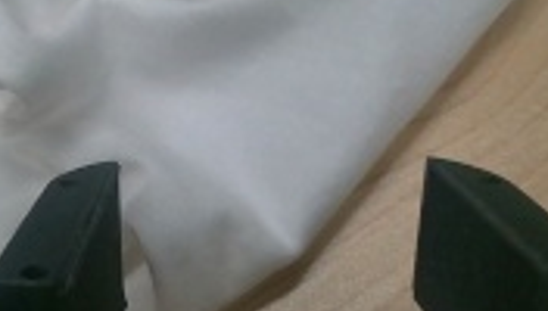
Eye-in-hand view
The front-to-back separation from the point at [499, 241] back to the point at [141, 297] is 2.4 cm.
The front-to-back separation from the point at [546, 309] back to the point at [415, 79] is 5.7 cm.
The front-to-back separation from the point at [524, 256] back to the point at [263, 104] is 4.7 cm.
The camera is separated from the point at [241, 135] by 11.8 cm.
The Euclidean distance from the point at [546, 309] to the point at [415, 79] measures 6.4 cm.
